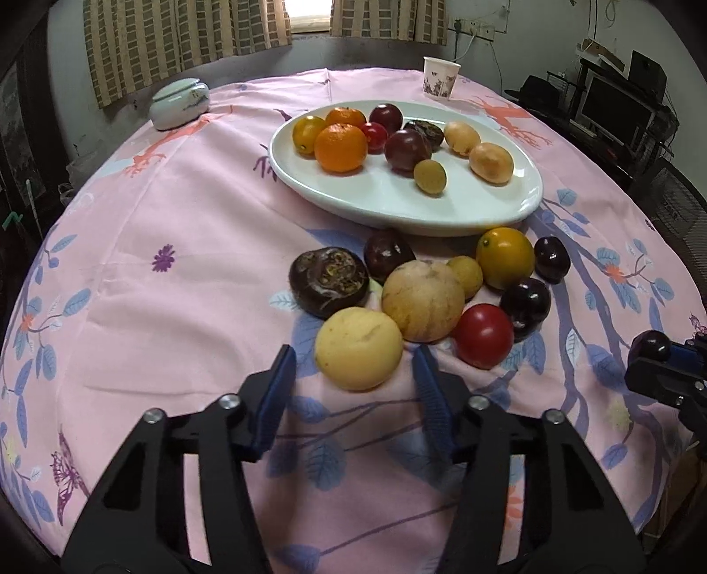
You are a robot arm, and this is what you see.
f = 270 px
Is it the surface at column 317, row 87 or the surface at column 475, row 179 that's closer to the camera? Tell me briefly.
Should be the surface at column 475, row 179.
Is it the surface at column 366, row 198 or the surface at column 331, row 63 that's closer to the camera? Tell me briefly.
Should be the surface at column 366, row 198.
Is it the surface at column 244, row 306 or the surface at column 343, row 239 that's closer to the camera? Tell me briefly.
Should be the surface at column 244, row 306.
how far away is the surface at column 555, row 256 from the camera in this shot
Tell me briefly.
15.2 centimeters, roughly.
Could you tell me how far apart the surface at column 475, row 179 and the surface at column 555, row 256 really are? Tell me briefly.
approx 11.3 centimeters
